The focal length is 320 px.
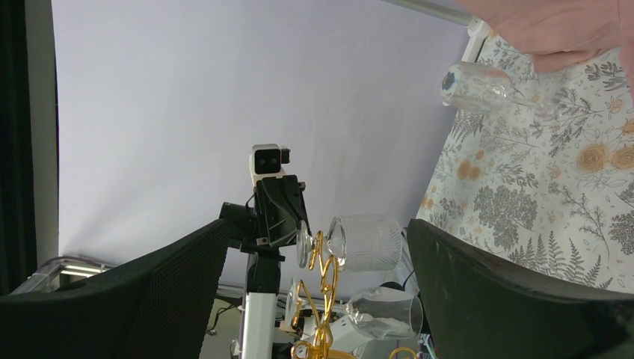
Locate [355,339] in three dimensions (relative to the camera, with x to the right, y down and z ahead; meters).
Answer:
(0.067, 0.299, 0.614)

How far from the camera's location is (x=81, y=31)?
69.9 cm

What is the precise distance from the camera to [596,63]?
440 millimetres

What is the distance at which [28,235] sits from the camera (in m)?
2.31

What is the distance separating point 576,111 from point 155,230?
95.7 centimetres

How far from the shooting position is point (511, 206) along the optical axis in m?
0.54

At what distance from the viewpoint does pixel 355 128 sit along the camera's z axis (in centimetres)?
81.1

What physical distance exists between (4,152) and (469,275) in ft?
9.04

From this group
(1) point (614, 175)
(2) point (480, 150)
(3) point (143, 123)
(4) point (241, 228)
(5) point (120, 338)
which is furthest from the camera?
(3) point (143, 123)

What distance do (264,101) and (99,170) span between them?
18.25 inches

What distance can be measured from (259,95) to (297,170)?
211mm

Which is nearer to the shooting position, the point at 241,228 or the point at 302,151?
the point at 241,228

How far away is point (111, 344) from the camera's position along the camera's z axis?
0.219ft

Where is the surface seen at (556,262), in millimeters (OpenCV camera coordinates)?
(324, 108, 439)

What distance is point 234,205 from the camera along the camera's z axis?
531 millimetres

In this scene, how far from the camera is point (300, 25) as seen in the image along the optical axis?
2.343 feet

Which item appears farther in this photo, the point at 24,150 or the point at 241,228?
the point at 24,150

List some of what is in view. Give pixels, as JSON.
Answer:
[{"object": "held glass", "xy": [366, 243]}]
